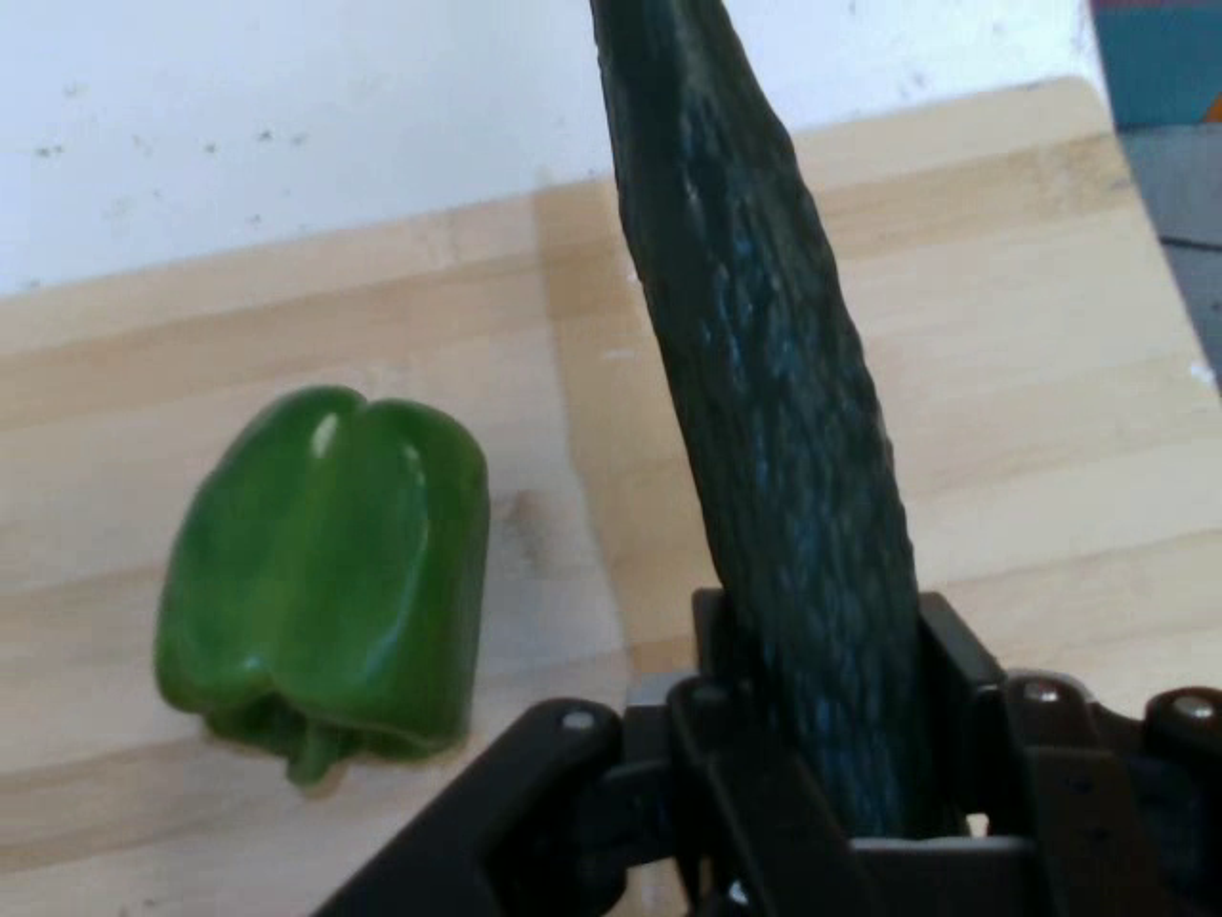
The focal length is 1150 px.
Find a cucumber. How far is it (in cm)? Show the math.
Position in the image: (774, 396)
Opposite edges: (684, 438), (874, 387)
Apparent size = sqrt((874 - 684)^2 + (438 - 387)^2) = 197 px
True size: about 2.8 cm
Distance from the camera = focal length * true size / apparent size = 1150 * 2.8 / 197 = 16.3 cm
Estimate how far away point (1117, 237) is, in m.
0.329
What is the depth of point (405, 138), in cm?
37.6
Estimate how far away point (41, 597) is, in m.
0.314
